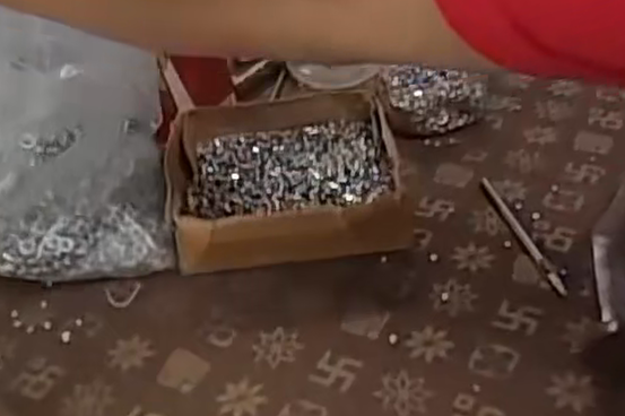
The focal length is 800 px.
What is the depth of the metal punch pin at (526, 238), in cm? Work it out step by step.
Endpoints: (480, 180), (568, 293)
Real size ≈ 8.0 cm
Size in the image = √((568 − 480)² + (293 − 180)²) = 143 px
Distance from the camera = focal length × real size ÷ size in the image = 800 × 8.0 ÷ 143 = 44.8 cm
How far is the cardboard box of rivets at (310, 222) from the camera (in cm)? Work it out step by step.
Endpoints: (167, 196), (404, 169)
Real size ≈ 14.9 cm
Size in the image = √((404 − 167)² + (196 − 169)²) = 239 px
Distance from the camera = focal length × real size ÷ size in the image = 800 × 14.9 ÷ 239 = 49.9 cm
